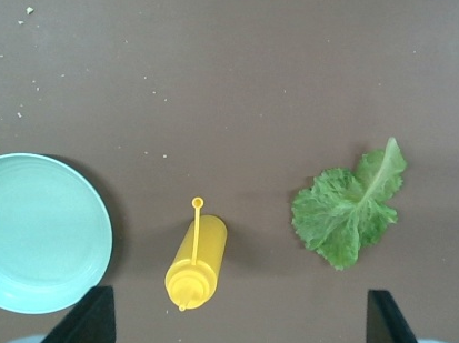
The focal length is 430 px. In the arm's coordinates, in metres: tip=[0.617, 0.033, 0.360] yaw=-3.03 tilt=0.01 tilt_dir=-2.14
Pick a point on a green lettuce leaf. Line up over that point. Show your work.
Green lettuce leaf: pixel (342, 215)
Where the gripper would land: (258, 160)
Error right in the image: about 0.101 m
Error up in the image: about -0.067 m
Image right, in the arm's axes = (cos(yaw), sin(yaw)) = (cos(-3.03), sin(-3.03)) = (-0.994, -0.111)
Image up, in the arm's axes = (-sin(yaw), cos(yaw)) = (0.111, -0.994)
Move = error right * image right + error up * image up = 0.101 * (-0.994, -0.111) + (-0.067) * (0.111, -0.994) = (-0.108, 0.055) m
New position = tip + move = (0.617, 0.033) + (-0.108, 0.055) = (0.509, 0.088) m
Distance to move = sqrt((-0.108)^2 + 0.055^2) = 0.121 m
Lined up before moving (within 0.02 m)? 0.121 >= 0.02, so no
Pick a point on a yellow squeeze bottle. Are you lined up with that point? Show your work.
Yellow squeeze bottle: pixel (192, 274)
Where the gripper would land: (258, 160)
Error right in the image: about -0.058 m
Error up in the image: about -0.081 m
Image right, in the arm's axes = (cos(yaw), sin(yaw)) = (cos(-3.03), sin(-3.03)) = (-0.994, -0.111)
Image up, in the arm's axes = (-sin(yaw), cos(yaw)) = (0.111, -0.994)
Move = error right * image right + error up * image up = -0.058 * (-0.994, -0.111) + (-0.081) * (0.111, -0.994) = (0.049, 0.087) m
New position = tip + move = (0.617, 0.033) + (0.049, 0.087) = (0.666, 0.120) m
Distance to move = sqrt(0.049^2 + 0.087^2) = 0.100 m
Lined up (within 0.02 m)? 0.100 >= 0.02, so no
